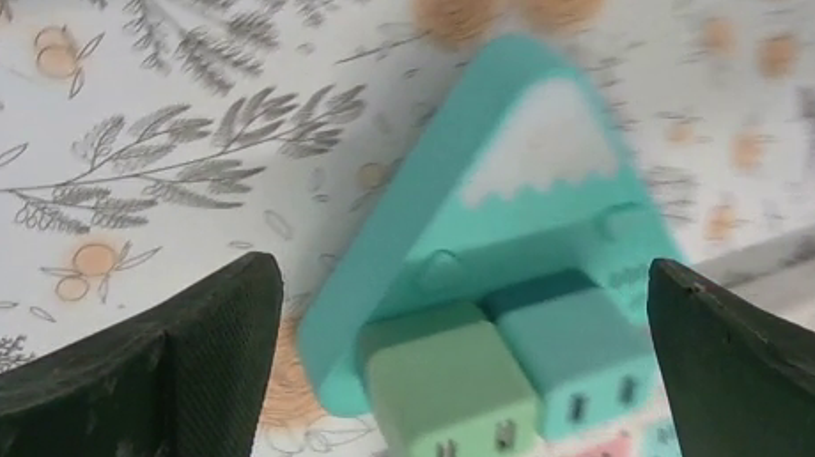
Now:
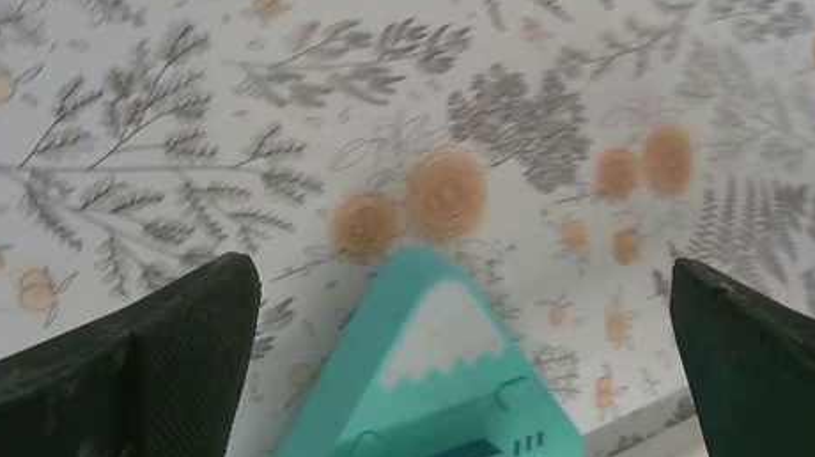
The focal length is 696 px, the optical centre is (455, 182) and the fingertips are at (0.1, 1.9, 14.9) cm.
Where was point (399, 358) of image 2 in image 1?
[487, 169]
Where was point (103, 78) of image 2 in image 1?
out of view
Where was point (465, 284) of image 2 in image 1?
[574, 85]
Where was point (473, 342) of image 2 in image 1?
[577, 158]
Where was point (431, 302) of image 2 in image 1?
[530, 105]
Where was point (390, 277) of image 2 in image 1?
[483, 69]
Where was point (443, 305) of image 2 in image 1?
[545, 111]
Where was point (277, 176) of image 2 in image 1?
out of view
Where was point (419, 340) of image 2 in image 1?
[512, 151]
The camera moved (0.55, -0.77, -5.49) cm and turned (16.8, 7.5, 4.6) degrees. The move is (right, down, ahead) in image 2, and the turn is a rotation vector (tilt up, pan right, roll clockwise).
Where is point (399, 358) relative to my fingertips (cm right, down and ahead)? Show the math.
Match in image 1: (487, 169)
Lens distortion: small
Corrected for the turn = (487, 169) rotated by (-16.8, -7.5, -4.6) degrees = (402, 379)
Shift in y = 379 - 358 = 21 px
Pixels from centre = 379 - 182 = 197 px
Depth = (focal length * move down - pixels from centre * move ahead) / shift = (696 * (-0.77) - 197 * (-5.49)) / 21 = (-535.92 - (-1081.53)) / 21 = 545.61 / 21 = 26.0 cm
Right of the camera = (x - centre x) * depth / focal length = (399 - 455) * 26.0 / 696 = -2.1 cm
Down from the camera = (y - centre y) * depth / focal length = (358 - 182) * 26.0 / 696 = 6.6 cm
Offset = (right, down, depth) - fingertips = (-2.1, 6.6, 26.0) - (0.1, 1.9, 14.9) = (-2.2, 4.7, 11.1) cm
If I closed now, would that point be between the fingertips? no
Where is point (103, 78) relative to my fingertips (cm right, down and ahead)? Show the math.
Match in image 1: out of view, so can't triangulate
Depth ≈ 23.9 cm
Right of the camera = (x - centre x) * depth / focal length = (103 - 455) * 23.9 / 696 = -12.1 cm
Down from the camera = (y - centre y) * depth / focal length = (78 - 182) * 23.9 / 696 = -3.6 cm
Offset = (right, down, depth) - fingertips = (-12.1, -3.6, 23.9) - (0.1, 1.9, 14.9) = (-12.2, -5.5, 9.0) cm
If I closed now, would that point be between the fingertips? no
